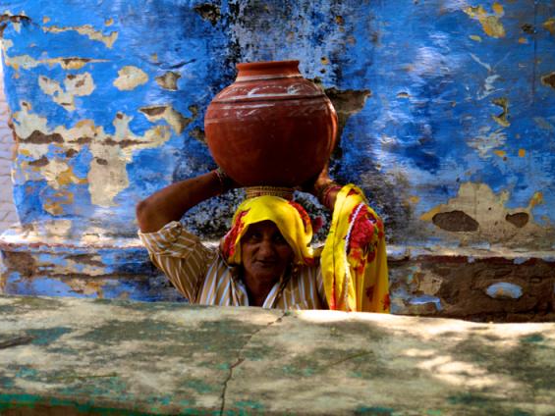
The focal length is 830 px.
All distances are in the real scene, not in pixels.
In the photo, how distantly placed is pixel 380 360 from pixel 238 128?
1568mm

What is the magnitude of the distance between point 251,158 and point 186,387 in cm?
161

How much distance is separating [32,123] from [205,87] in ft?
3.40

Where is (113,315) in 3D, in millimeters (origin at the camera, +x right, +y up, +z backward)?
(-399, -262, -2009)

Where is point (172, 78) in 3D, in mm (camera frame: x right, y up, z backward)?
(-587, 721, -4614)

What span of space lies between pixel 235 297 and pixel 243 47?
1817 millimetres

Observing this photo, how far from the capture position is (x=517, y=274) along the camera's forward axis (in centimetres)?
451

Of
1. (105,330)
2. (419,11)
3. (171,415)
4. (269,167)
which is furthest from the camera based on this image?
(419,11)

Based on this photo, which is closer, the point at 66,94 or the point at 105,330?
the point at 105,330

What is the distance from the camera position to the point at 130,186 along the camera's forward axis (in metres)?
4.73

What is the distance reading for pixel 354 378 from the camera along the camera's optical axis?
1.62 m

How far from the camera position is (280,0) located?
4524mm

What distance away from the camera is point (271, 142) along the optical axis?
3.06 metres

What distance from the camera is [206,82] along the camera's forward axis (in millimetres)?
4605

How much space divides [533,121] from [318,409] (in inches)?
132

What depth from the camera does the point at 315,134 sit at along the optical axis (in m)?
3.12

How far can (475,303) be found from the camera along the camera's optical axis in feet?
14.9

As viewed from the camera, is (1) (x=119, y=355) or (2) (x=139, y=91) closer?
(1) (x=119, y=355)

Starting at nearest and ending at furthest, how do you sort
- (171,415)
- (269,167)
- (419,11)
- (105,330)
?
(171,415)
(105,330)
(269,167)
(419,11)

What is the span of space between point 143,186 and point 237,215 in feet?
5.07

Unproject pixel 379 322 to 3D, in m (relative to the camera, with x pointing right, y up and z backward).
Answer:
(0.24, -0.27, -1.93)

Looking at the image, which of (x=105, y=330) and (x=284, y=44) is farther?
(x=284, y=44)

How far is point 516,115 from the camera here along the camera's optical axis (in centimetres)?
444
